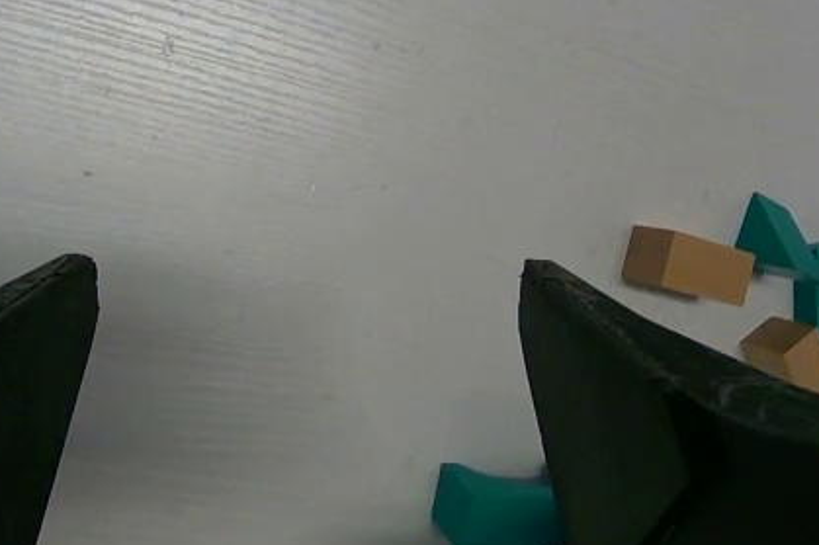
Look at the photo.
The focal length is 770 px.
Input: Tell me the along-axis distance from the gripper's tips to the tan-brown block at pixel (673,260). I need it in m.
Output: approx. 0.10 m
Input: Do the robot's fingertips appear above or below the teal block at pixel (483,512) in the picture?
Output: above
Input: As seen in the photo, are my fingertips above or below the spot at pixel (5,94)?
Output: below
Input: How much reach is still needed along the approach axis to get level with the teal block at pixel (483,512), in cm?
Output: approx. 1 cm
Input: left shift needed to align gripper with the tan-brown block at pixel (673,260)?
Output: no
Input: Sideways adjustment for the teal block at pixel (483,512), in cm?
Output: 6 cm right
